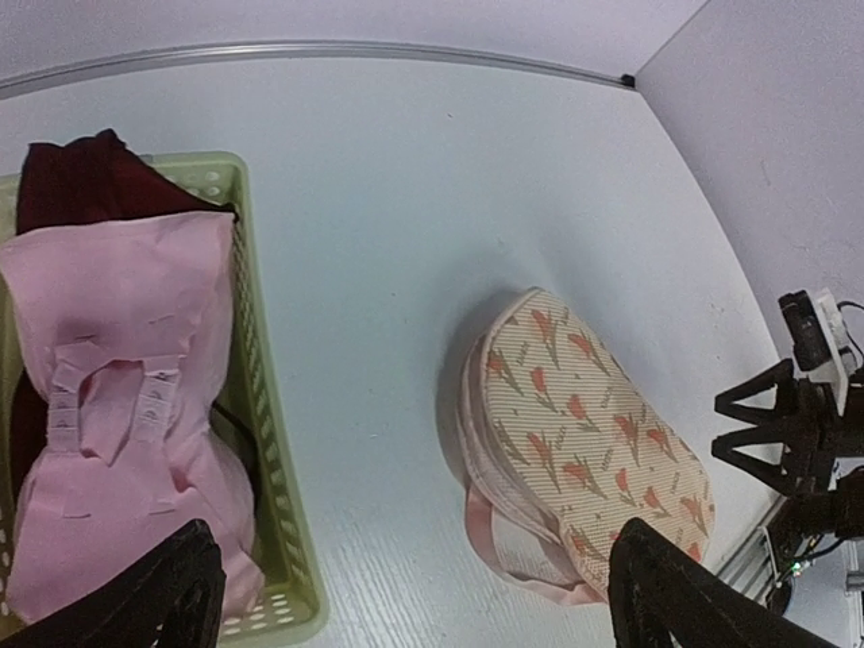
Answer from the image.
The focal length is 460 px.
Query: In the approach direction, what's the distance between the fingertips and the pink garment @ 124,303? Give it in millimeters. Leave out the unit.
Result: 166
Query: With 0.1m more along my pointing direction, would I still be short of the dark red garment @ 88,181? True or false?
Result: true
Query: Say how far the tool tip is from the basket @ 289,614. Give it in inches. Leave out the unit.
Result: 6.6
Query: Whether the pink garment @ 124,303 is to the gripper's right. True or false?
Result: false
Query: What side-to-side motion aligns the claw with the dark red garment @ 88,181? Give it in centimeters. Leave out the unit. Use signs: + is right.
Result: -20.2
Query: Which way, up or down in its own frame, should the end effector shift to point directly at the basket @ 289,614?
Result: down
